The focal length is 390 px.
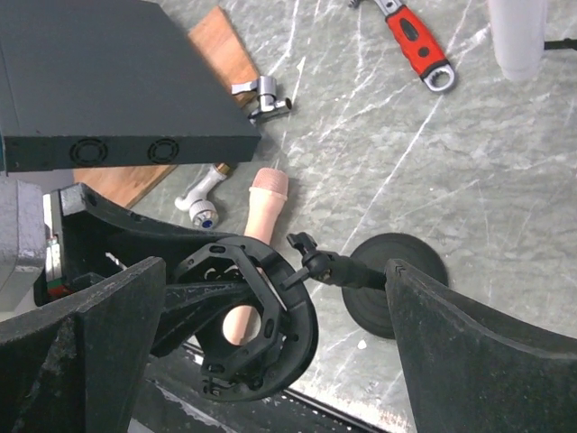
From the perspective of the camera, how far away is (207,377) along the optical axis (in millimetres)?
240

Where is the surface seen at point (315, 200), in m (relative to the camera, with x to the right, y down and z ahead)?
(0.033, -0.020, 0.493)

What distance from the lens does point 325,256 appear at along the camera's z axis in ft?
0.865

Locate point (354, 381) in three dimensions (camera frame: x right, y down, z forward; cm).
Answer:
(7.0, 17.4, 41.3)

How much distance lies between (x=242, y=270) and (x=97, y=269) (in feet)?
0.275

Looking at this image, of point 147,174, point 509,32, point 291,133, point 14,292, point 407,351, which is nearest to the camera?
point 407,351

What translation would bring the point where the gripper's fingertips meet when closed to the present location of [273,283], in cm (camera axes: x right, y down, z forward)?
(-0.4, 2.5, 10.4)

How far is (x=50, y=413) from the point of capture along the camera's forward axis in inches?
3.10

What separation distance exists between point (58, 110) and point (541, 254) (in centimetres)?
49.4

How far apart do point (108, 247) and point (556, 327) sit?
36.1 centimetres

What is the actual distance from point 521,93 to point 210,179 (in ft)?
1.312

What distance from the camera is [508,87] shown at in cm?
40.2

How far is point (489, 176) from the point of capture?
1.284 ft

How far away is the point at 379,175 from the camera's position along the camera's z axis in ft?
1.491

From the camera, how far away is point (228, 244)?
266mm

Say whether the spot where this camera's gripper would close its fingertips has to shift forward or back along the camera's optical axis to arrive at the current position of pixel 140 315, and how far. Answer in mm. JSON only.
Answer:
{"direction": "back", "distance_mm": 26}

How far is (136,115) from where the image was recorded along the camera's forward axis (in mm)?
450

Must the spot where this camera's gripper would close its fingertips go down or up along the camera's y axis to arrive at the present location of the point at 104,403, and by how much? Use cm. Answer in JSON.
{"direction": "down", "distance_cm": 3.1}

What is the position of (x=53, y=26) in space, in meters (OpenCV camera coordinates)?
(-0.321, -0.259, 0.527)

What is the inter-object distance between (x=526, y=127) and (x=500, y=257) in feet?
0.434

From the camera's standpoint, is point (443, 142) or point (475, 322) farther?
point (443, 142)

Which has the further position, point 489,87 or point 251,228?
point 251,228

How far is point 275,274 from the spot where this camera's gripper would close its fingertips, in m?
0.110

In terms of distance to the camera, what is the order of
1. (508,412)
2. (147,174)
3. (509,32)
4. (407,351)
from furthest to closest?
(147,174)
(509,32)
(407,351)
(508,412)

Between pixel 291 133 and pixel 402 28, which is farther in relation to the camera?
pixel 291 133

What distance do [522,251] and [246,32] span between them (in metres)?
0.520

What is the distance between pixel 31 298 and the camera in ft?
0.570
